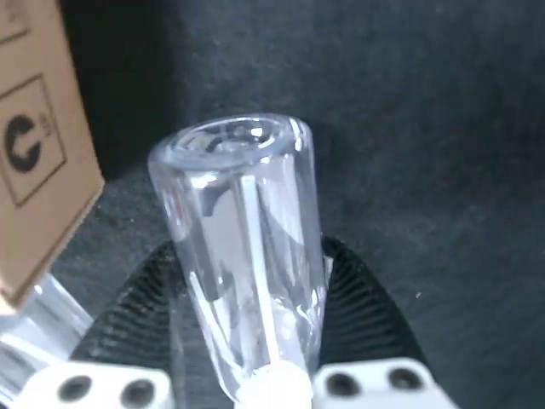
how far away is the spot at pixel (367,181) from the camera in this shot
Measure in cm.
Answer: Around 12.0 centimeters.
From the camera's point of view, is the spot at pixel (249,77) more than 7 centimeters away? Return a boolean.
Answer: True
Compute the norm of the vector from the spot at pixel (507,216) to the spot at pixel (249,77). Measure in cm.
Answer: Around 9.2 centimeters.
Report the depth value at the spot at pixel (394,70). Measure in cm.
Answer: Around 10.1 centimeters.
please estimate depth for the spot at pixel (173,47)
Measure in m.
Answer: Around 0.101 meters.
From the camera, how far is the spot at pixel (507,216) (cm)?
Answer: Around 12.5 centimeters.
